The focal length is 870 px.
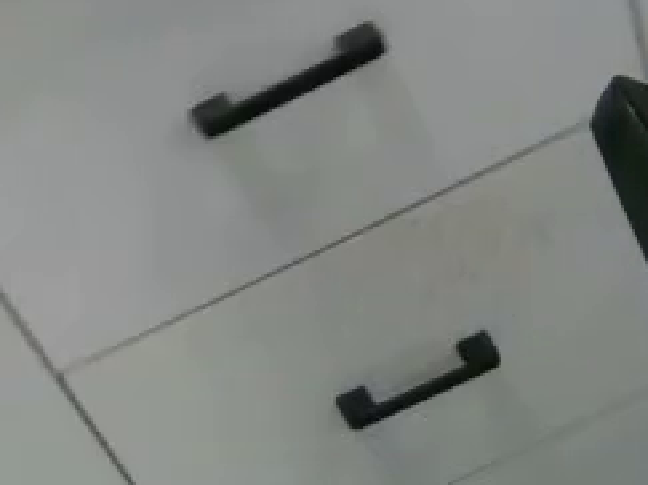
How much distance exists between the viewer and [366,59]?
0.41 meters

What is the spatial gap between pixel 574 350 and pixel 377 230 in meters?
0.16

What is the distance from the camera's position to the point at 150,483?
19.64 inches

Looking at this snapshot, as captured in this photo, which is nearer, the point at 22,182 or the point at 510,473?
the point at 22,182

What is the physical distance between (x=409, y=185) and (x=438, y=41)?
7.5 cm

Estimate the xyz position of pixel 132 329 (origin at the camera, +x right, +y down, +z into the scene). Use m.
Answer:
(-0.098, 0.045, 0.447)

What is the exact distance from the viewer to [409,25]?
0.41 m

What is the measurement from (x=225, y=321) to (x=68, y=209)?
10.5 centimetres

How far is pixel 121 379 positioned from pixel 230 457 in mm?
86

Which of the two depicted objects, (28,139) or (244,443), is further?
(244,443)

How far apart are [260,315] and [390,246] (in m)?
0.08

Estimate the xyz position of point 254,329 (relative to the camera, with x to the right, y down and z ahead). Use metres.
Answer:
(-0.037, 0.046, 0.469)

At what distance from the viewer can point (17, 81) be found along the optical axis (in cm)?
36.4

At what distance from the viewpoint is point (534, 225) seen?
49.1cm

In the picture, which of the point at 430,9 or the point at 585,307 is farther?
the point at 585,307

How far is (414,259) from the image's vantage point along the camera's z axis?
478mm

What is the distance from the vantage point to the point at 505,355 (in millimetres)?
530

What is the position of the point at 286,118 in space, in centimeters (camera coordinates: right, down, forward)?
(-1.8, -5.8, 41.5)

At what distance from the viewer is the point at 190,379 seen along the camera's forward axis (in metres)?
0.47

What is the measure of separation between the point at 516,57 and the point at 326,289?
15.0cm

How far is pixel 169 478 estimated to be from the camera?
0.50 metres
